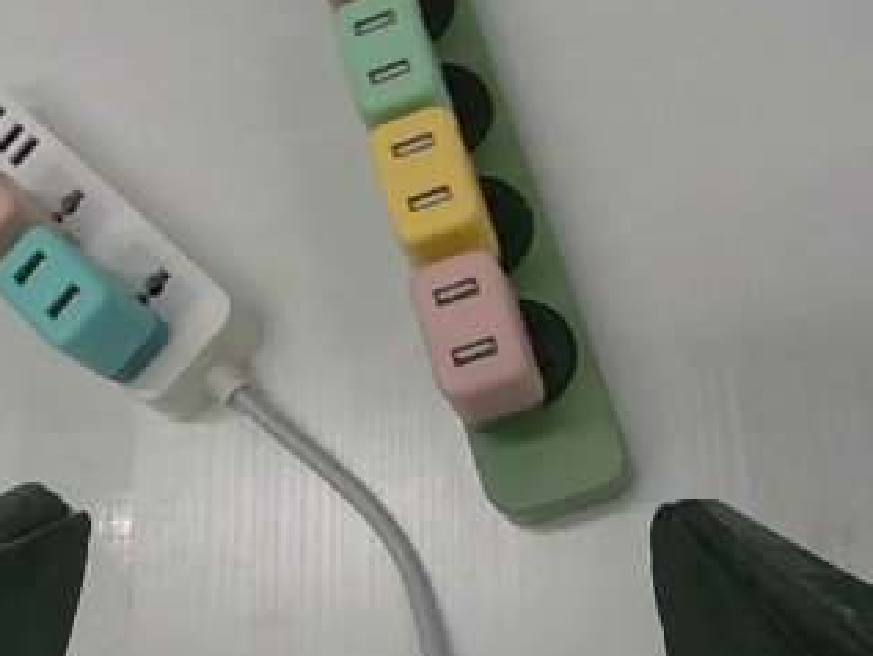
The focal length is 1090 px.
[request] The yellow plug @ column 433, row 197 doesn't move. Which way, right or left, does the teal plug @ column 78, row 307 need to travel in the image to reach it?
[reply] right
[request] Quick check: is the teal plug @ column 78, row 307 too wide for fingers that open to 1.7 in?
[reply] no
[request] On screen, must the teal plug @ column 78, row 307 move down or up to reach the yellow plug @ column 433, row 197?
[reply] up
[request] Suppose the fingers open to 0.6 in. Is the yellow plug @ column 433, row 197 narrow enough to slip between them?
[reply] no
